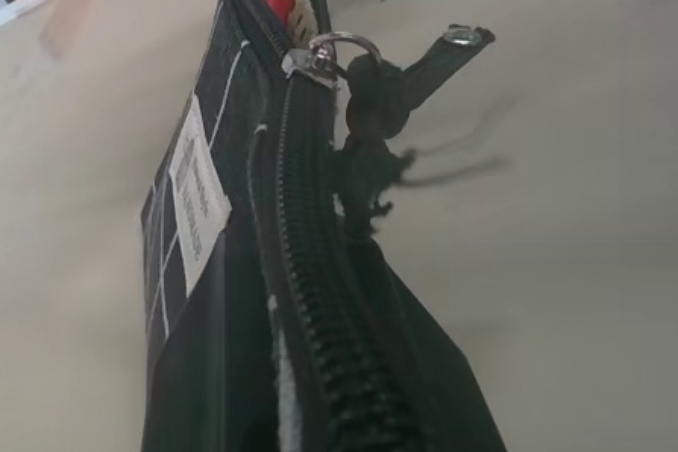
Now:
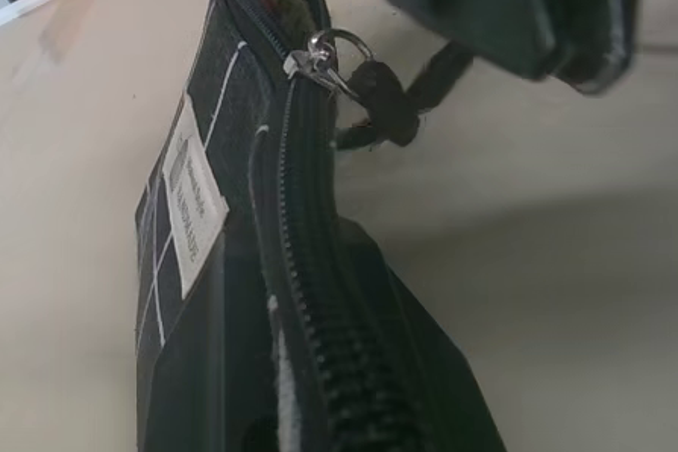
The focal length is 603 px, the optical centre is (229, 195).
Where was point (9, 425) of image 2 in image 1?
[27, 416]
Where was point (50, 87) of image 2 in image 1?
[53, 86]
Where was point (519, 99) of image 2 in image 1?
[515, 80]
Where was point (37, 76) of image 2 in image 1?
[38, 76]
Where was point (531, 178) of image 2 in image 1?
[528, 157]
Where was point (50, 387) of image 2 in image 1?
[66, 378]
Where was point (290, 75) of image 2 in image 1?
on the gripper
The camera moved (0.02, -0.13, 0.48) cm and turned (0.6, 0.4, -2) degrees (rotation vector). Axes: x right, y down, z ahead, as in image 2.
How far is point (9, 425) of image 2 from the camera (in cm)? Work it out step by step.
Same point in image 1: (27, 416)
Lens distortion: small
With the camera's turn undone = (27, 416) rotated by (-0.6, -0.4, 2) degrees = (14, 416)
Disparity in y = 416 - 425 = -9 px, too small to triangulate
Depth ≈ 21.4 cm
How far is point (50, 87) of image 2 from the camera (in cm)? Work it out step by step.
Same point in image 1: (53, 86)
Lens distortion: small
With the camera's turn undone = (53, 86) rotated by (-0.6, -0.4, 2) degrees = (53, 86)
Disparity in x = 53 - 50 = 3 px, too small to triangulate
Depth ≈ 46.1 cm
